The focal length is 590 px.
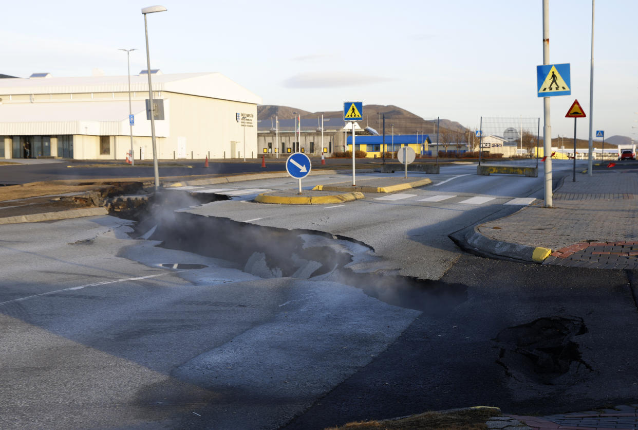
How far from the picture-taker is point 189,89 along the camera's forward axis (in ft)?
243

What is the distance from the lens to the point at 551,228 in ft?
33.7

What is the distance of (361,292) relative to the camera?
696 centimetres

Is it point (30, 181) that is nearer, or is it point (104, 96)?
point (30, 181)

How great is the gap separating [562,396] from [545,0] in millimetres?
10808

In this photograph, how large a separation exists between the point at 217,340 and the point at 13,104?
262 ft

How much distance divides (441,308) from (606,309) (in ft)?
5.29

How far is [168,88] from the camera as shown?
231 ft

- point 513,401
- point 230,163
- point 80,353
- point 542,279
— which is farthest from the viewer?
point 230,163

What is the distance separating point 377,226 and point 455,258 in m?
3.42

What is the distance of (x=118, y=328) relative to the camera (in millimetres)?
5629

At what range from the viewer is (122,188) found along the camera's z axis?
807 inches

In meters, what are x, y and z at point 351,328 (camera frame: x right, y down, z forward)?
(0.31, 1.08, 5.59)

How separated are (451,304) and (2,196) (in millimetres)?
16066

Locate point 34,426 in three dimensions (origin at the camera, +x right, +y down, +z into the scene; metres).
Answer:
(-1.74, 1.30, 3.60)

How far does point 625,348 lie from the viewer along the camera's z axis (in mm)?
4750

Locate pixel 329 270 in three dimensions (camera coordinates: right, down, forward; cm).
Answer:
(14, 80, 845)

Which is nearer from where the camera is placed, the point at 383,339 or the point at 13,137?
the point at 383,339

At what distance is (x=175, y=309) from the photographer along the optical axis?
20.8ft

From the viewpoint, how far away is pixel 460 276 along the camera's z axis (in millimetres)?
7402

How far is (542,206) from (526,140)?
927 inches

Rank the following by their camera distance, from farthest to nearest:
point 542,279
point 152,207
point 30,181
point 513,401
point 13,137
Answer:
point 13,137 > point 30,181 > point 152,207 > point 542,279 > point 513,401

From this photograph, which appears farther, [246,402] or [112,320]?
[112,320]
